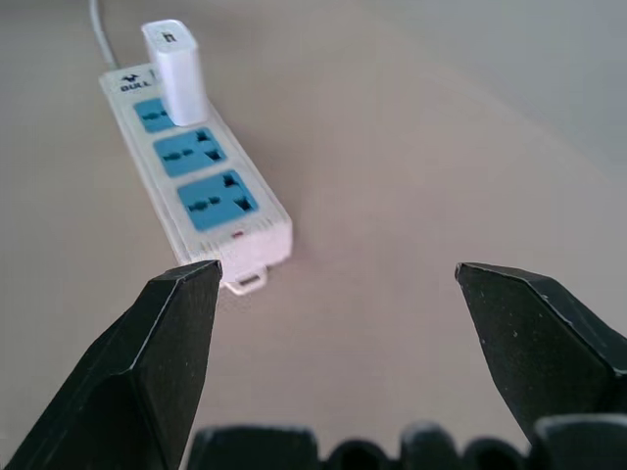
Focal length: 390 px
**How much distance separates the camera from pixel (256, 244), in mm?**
The depth is 208 mm.

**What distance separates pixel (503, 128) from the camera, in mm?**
Maybe 315 mm.

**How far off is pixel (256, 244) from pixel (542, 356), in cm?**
About 15.6 cm, straight-line.

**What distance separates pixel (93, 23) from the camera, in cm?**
Its depth is about 35.9 cm.

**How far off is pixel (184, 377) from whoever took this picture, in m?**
Depth: 0.075 m.

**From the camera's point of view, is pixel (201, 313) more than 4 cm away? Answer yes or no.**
yes

